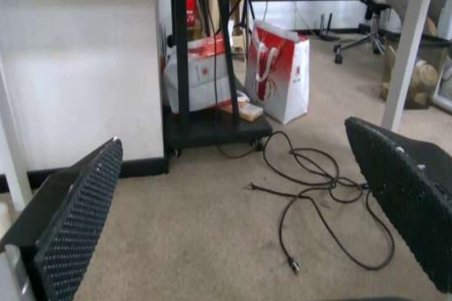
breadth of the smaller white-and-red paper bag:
1.0 ft.
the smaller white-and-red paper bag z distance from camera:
3.9 ft.
